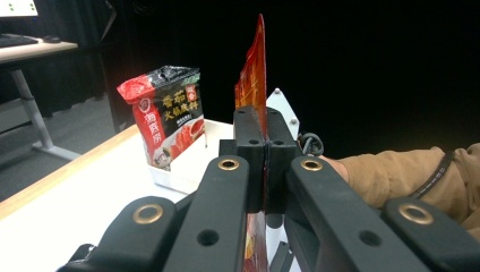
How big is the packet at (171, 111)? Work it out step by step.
Actual size ≈ 15.8 cm
Opposite edges: (154, 70), (186, 148)
Size in the image = √((186 − 154)² + (148 − 70)²) = 84 px
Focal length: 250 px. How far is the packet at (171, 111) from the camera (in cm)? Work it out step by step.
Distance from the camera = focal length × actual size / size in the image = 250 × 15.8 / 84 = 47.0 cm
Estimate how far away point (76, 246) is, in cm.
36.3
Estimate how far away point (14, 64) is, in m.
1.002
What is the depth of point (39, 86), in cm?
201.7
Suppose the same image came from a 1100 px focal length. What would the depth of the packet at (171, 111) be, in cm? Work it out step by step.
Distance from the camera = focal length × actual size / size in the image = 1100 × 15.8 / 84 = 206.9 cm
